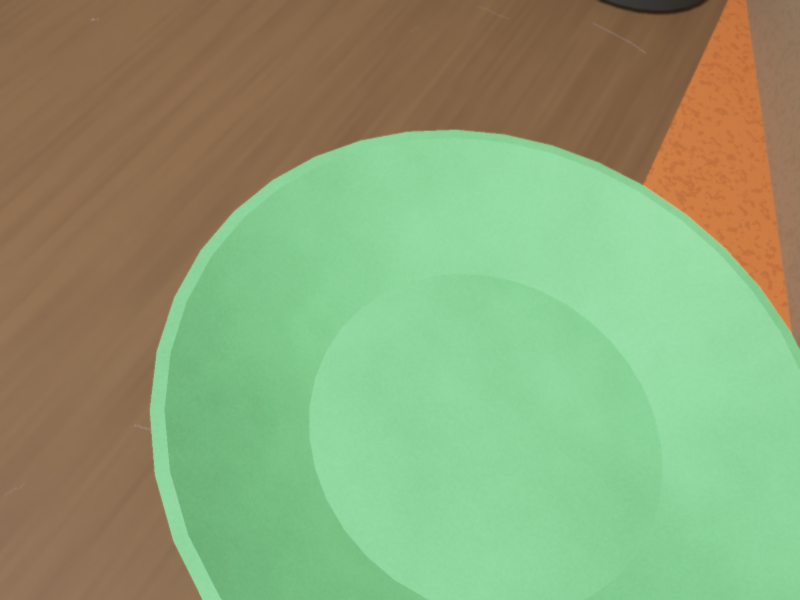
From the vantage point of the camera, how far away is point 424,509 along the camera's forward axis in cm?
19.9

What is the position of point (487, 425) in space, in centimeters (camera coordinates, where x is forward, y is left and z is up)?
(21.4, -2.2, -3.2)

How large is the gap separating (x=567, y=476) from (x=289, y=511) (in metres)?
0.071

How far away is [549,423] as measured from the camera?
0.713 feet

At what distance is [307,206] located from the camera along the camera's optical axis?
220mm

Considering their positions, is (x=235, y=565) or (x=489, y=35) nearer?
(x=235, y=565)

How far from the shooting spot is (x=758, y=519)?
20.1 cm

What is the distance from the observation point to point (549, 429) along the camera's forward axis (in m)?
0.216

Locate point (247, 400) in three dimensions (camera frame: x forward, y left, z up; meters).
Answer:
(0.196, 0.036, -0.024)

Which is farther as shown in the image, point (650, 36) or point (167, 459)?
point (650, 36)

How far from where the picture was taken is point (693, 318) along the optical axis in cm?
23.1

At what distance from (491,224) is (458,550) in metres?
0.093

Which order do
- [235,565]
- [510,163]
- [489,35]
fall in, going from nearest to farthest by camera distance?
[235,565]
[510,163]
[489,35]

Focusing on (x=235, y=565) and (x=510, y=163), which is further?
(x=510, y=163)

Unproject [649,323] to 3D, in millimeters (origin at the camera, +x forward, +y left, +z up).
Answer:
(234, -70, -7)

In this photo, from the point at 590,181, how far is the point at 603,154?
1.76 inches

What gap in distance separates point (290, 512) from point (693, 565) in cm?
9.6

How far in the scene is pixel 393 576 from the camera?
0.621 ft

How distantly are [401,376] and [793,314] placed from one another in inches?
5.00

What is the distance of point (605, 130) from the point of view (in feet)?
0.941

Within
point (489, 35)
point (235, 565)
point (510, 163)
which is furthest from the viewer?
point (489, 35)

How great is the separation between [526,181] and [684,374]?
0.070m

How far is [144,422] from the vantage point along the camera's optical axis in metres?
0.203
